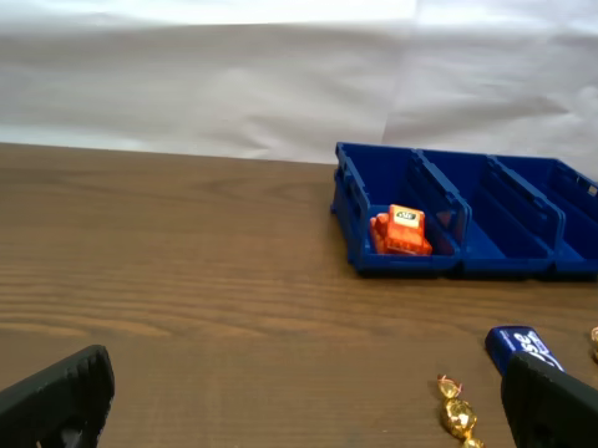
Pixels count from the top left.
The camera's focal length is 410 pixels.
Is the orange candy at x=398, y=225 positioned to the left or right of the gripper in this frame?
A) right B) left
A)
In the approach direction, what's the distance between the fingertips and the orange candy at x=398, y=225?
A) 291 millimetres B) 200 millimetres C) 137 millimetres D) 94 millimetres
A)
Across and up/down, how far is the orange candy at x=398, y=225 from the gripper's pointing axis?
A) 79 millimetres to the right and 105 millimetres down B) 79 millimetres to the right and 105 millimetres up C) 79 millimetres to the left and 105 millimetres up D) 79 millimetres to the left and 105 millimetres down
A)
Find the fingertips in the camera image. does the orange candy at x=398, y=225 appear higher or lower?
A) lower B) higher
B)
